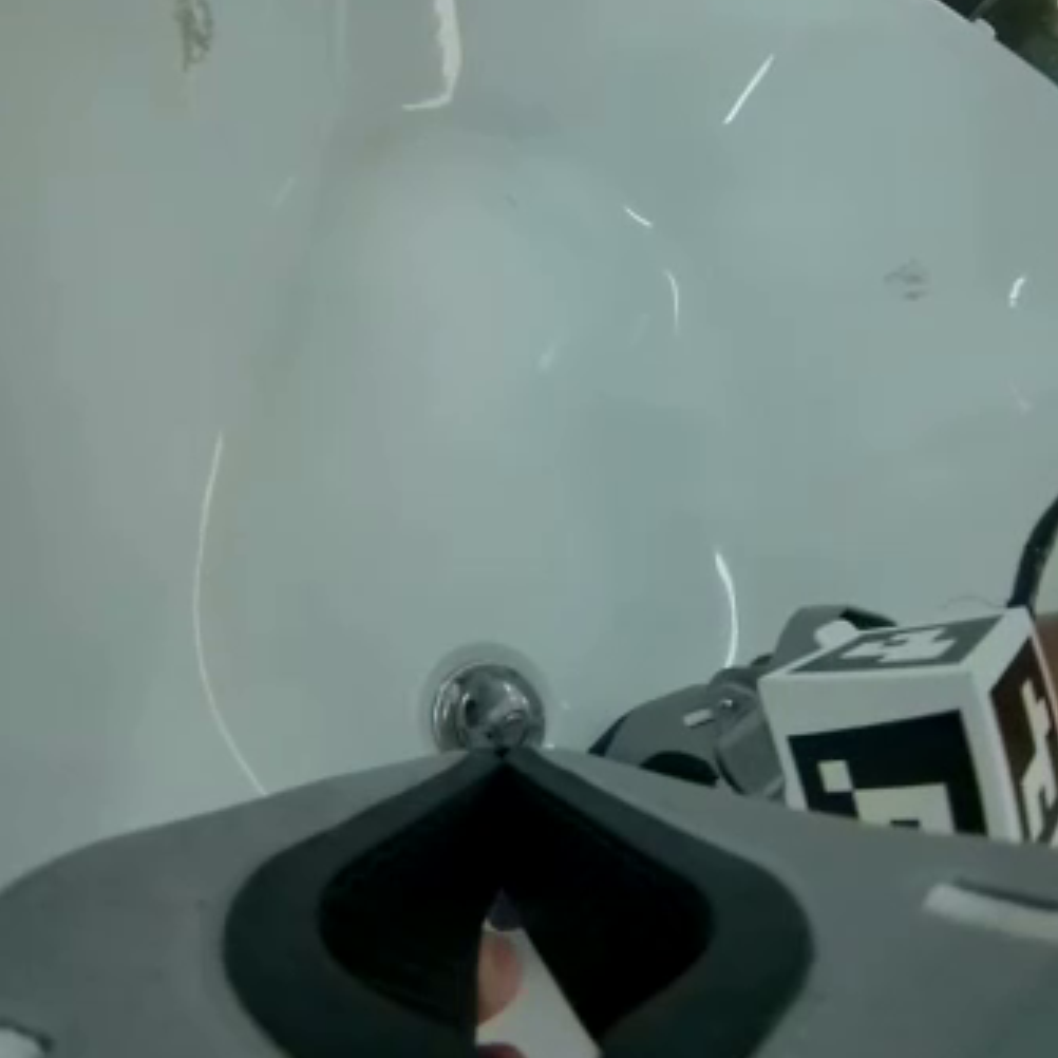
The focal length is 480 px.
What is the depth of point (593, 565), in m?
0.330
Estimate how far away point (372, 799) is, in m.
0.079
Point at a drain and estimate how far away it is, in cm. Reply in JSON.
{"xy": [486, 704], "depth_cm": 27.9}
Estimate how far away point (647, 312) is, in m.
0.444
